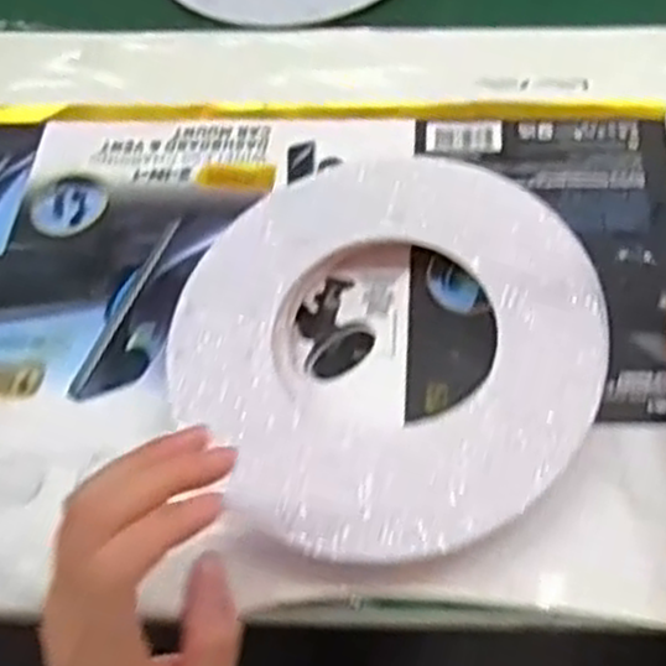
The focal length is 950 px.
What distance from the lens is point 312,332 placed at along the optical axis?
480mm

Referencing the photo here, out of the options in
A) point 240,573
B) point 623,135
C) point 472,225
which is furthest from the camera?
point 623,135

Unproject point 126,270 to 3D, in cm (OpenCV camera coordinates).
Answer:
(-10.6, -3.4, 51.1)

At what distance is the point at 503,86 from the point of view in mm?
539

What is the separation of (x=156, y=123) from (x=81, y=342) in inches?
5.48

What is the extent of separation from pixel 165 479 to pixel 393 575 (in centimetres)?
11.7

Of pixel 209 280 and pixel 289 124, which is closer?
pixel 209 280

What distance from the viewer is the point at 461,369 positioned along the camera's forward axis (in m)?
0.459

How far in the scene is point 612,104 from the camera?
1.724 feet

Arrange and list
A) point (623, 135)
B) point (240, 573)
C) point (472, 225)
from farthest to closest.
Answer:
point (623, 135), point (472, 225), point (240, 573)

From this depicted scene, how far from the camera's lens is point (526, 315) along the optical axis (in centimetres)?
43.3

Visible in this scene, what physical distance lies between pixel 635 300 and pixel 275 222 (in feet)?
0.603

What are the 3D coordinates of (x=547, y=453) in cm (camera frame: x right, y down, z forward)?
(9.2, 5.0, 41.2)

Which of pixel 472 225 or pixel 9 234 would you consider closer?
pixel 472 225

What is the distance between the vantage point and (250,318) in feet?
1.493

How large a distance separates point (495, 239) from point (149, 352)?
0.178 metres

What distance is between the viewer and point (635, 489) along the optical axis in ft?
1.395

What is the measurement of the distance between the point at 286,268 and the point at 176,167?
11.7cm

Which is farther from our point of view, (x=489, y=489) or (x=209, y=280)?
(x=209, y=280)

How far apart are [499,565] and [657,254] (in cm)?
17.3

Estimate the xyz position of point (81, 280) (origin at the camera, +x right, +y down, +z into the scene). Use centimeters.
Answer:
(-12.9, -2.9, 51.1)

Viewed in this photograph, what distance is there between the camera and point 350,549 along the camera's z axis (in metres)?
0.411

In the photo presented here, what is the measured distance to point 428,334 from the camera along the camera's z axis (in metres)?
0.473
